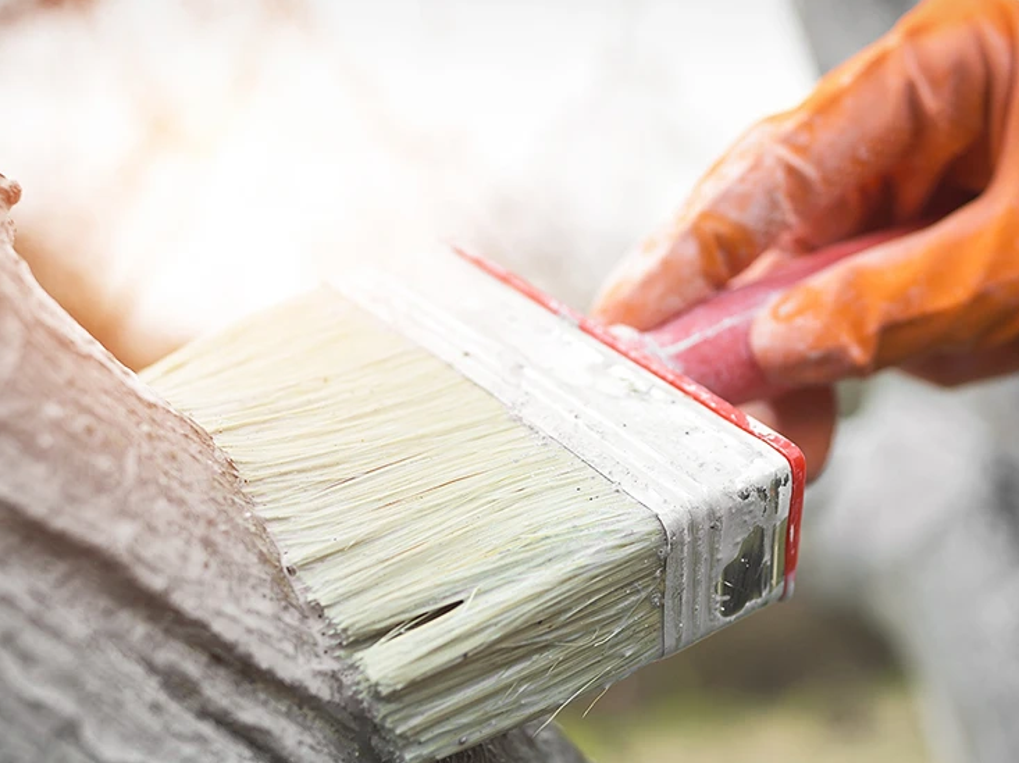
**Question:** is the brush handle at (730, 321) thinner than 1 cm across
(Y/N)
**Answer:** N

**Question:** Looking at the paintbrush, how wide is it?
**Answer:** 8.5 cm

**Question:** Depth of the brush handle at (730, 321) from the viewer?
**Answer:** 31.0 cm

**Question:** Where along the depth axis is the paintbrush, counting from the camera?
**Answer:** 24.3 cm

